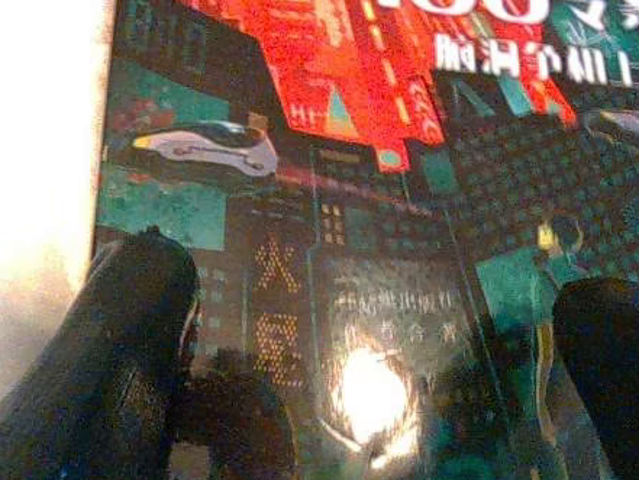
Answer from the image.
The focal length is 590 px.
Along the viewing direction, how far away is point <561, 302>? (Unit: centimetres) 9.2 cm
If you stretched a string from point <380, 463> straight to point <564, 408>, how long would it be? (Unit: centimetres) 3.7 cm
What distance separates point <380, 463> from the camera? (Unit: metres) 0.098 m
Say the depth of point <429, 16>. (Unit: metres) 0.127 m
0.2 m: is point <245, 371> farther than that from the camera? No
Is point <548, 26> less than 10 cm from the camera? No
